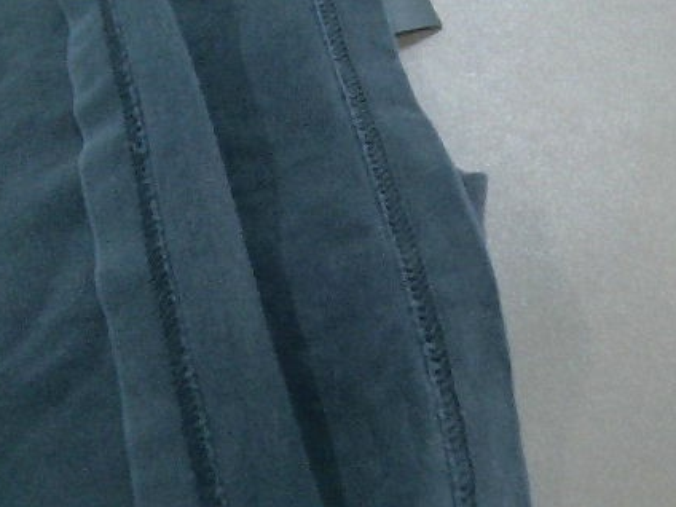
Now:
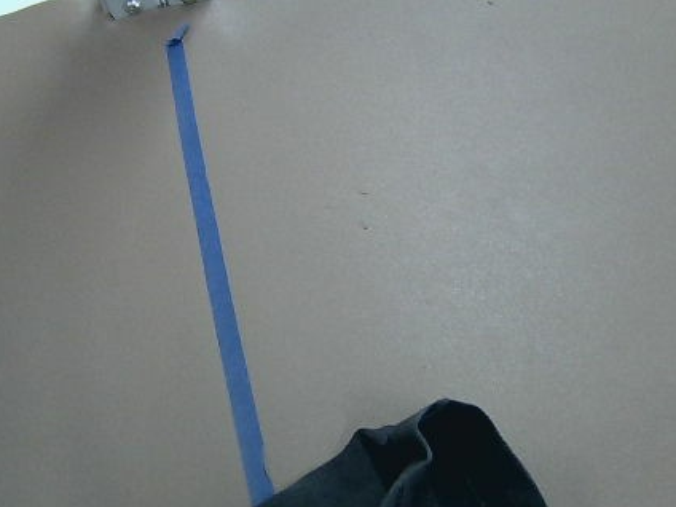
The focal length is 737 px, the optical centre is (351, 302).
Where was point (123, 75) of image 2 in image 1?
out of view
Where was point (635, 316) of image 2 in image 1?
out of view
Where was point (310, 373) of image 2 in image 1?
out of view
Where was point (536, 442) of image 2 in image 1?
out of view
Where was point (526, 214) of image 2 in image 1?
out of view
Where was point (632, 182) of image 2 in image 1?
out of view
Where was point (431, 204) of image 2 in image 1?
out of view
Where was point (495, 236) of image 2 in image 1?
out of view
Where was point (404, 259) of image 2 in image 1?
out of view
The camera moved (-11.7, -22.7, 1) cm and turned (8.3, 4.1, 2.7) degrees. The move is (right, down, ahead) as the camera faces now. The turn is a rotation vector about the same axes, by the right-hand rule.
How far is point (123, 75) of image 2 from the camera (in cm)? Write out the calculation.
Match in image 1: out of view, so can't triangulate
Estimated depth ≈ 41.8 cm
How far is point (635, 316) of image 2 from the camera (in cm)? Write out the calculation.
Match in image 1: out of view, so can't triangulate
Estimated depth ≈ 32.2 cm
